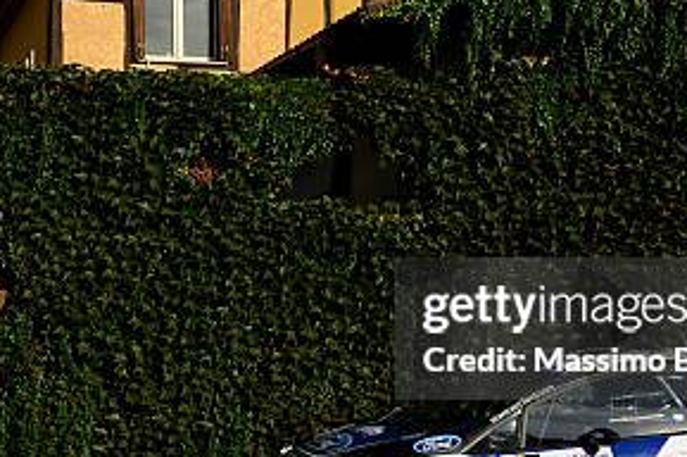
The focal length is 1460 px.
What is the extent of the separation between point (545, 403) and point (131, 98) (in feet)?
14.2

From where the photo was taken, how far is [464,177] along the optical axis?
12332 mm

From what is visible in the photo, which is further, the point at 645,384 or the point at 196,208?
the point at 196,208

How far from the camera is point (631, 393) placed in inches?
384

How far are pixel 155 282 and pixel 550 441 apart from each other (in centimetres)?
378

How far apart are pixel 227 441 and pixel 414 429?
251 centimetres

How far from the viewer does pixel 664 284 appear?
12691mm

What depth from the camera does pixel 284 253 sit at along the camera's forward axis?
39.4ft

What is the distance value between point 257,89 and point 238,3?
9.35 m

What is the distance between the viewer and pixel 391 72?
12488 mm

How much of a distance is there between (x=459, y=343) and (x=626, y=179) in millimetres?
2002

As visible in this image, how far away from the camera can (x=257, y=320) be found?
39.3ft

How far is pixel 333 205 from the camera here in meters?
12.1

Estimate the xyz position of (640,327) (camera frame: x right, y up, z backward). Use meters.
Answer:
(2.53, -0.84, -12.70)

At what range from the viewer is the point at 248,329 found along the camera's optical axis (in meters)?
11.9

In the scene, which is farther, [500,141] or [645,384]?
[500,141]

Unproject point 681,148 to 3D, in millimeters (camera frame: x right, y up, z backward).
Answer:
(2890, 687, -12698)

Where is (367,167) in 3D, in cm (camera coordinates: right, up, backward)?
(20, 52, -1255)

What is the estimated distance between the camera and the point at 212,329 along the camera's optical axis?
467 inches

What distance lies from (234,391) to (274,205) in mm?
1546
